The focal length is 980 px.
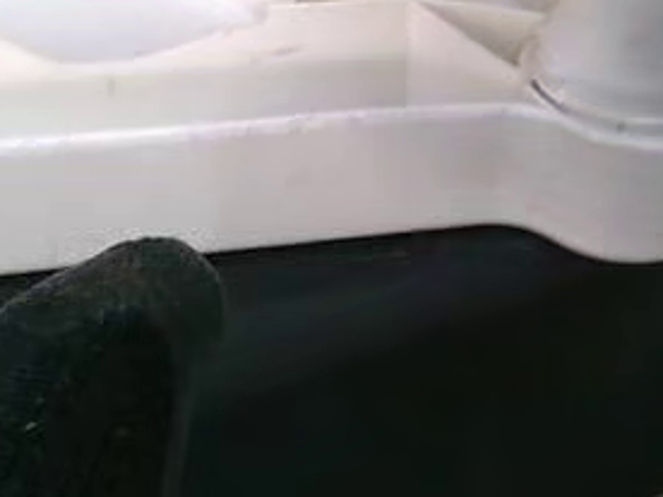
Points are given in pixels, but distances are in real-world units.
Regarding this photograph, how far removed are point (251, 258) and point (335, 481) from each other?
6.7 centimetres

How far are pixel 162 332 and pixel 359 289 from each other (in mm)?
155

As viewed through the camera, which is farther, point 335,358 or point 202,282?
point 335,358

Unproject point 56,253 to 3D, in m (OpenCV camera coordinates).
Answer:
(-0.063, 0.001, 0.237)

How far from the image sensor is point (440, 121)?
0.23 metres

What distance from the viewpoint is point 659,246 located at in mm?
252

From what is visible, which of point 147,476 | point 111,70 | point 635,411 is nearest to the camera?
point 147,476

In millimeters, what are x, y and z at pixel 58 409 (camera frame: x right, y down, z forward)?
(-19, 11, 73)

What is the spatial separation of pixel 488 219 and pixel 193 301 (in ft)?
0.56

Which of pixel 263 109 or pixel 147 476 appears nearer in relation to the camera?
pixel 147 476

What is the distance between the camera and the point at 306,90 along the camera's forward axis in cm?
23.1

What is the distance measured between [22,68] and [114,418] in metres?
0.16

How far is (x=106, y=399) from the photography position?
3.06 inches

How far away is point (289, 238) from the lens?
249 mm

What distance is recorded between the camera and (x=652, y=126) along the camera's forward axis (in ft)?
0.75

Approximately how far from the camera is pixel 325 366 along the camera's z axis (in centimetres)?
24.8

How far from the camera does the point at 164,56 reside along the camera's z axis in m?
0.22

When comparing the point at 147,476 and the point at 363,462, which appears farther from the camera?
the point at 363,462

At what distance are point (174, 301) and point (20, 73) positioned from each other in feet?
0.47

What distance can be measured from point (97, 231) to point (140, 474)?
16.0cm

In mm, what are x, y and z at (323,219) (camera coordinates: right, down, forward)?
(-2, -7, 247)

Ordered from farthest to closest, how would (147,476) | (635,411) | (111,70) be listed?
(635,411), (111,70), (147,476)

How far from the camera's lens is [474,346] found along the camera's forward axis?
26.0 cm
